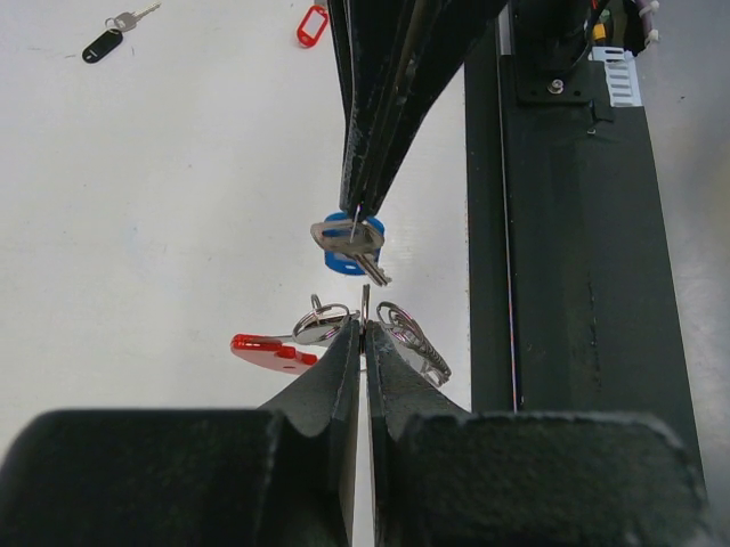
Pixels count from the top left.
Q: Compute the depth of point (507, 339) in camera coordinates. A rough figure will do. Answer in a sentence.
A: Point (507, 339) sits 360mm from the camera.
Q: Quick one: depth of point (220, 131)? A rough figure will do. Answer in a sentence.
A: Point (220, 131) appears at a camera distance of 429mm.
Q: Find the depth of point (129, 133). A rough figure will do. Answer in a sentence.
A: Along the camera's viewing axis, point (129, 133) is 434mm out.
